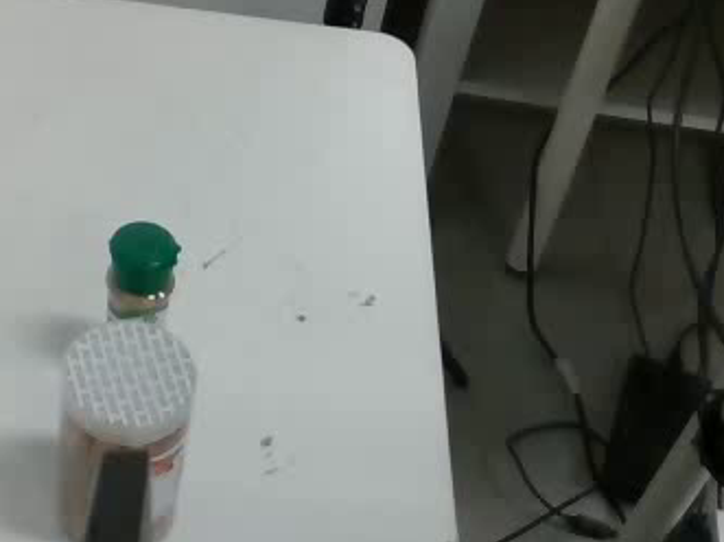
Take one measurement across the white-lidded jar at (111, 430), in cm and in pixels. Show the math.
True span ~ 6.1 cm
Endpoints: (62, 428), (186, 433)
Span in the image = sqrt((186 - 62)**2 + (433 - 428)**2) = 124 px
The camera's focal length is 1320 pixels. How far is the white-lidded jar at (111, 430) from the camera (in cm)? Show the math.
Depth = focal length * true span / span in the image = 1320 * 6.1 / 124 = 64.9 cm
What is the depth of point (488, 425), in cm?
147.9
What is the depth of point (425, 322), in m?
0.826
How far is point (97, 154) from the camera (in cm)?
88.8
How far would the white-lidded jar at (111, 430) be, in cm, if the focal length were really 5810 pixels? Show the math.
Depth = focal length * true span / span in the image = 5810 * 6.1 / 124 = 285.8 cm
